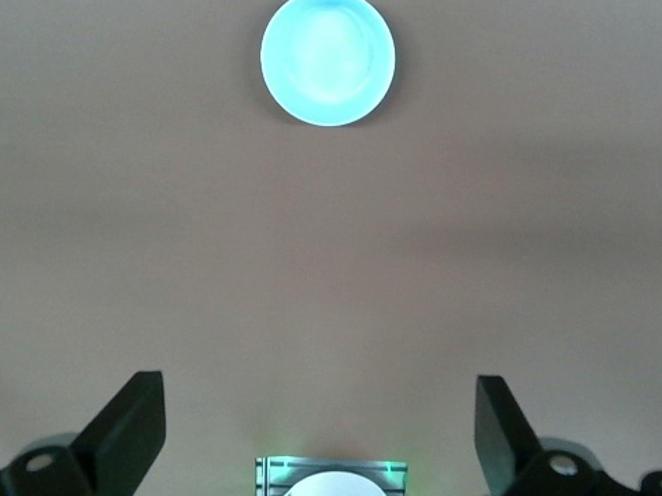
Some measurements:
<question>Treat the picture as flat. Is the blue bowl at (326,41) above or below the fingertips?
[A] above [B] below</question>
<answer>[A]</answer>
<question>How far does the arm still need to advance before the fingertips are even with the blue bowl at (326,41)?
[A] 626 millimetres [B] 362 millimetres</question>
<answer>[B]</answer>
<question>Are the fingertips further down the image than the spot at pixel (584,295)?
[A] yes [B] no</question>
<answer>[A]</answer>
